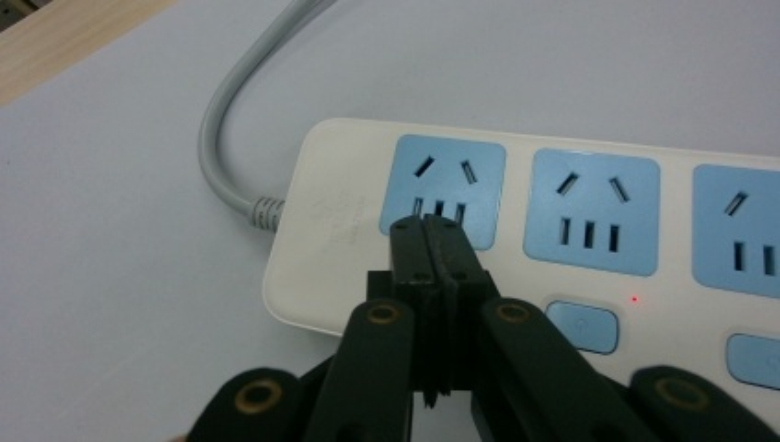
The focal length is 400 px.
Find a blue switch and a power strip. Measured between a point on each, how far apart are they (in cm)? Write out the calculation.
Blue switch: pixel (751, 350), depth ≈ 9.5 cm
Power strip: pixel (624, 234), depth ≈ 10.7 cm
Difference in the image plane ≈ 3.6 cm
Depth difference = 10.7 - 9.5 = 1.2 cm
Distance = √(difference in the image plane² + depth difference²) = √(3.6² + 1.2²) = 3.8 cm
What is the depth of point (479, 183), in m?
0.119
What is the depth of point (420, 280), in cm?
7.8
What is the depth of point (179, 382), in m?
0.148
